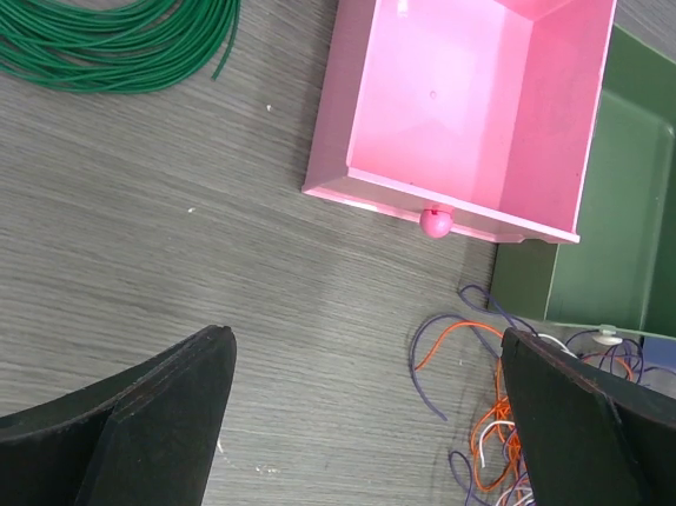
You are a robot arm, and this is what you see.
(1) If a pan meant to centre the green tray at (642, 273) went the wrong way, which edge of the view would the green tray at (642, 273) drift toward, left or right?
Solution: right
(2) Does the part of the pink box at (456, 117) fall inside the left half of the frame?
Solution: no
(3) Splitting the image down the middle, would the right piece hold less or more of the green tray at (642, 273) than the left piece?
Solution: more
